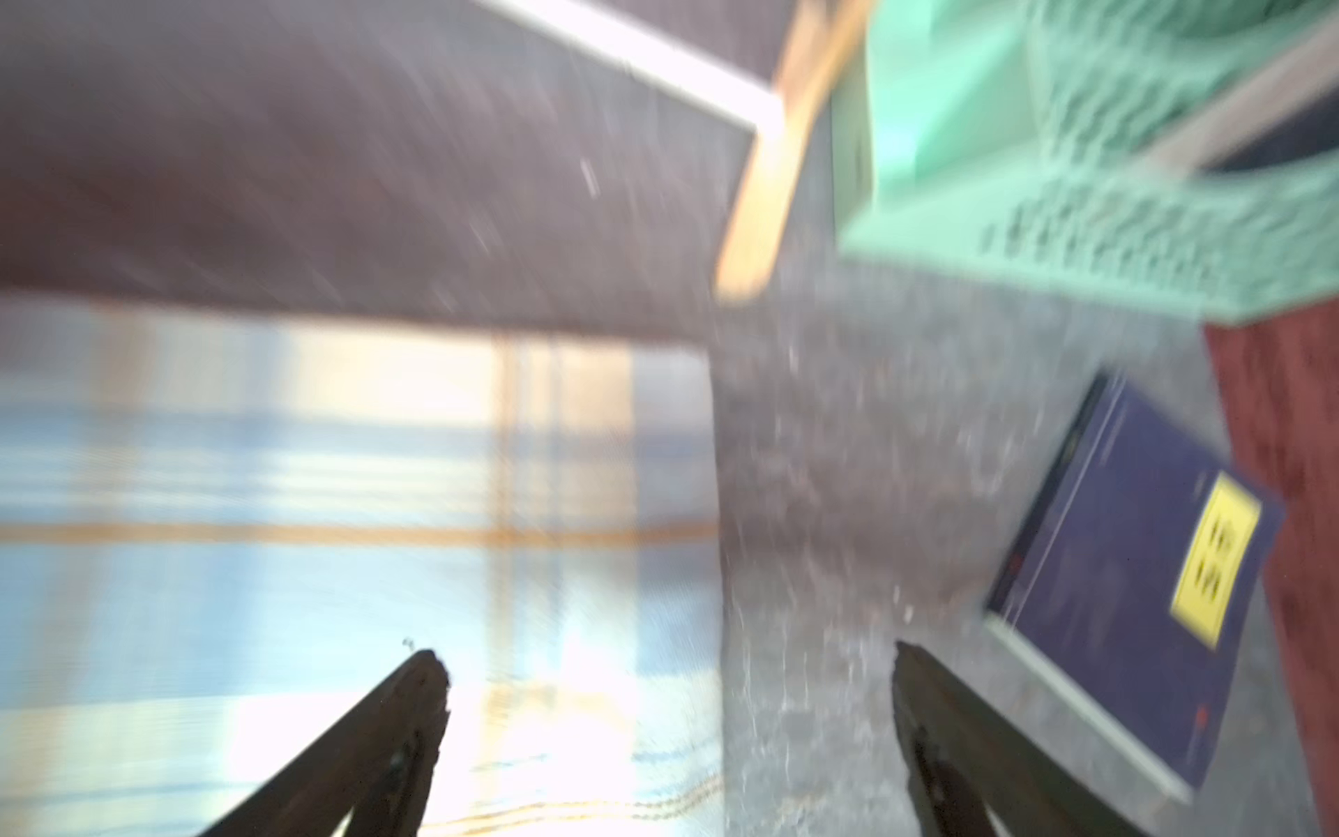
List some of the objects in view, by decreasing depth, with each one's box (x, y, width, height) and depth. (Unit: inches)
1. wooden stick: [716, 0, 162, 302], 11.4 in
2. white rod: [474, 0, 311, 133], 11.3 in
3. dark blue book: [986, 373, 298, 428], 10.6 in
4. mint green plastic basket: [833, 0, 506, 323], 10.2 in
5. plaid cloth: [0, 296, 723, 541], 7.5 in

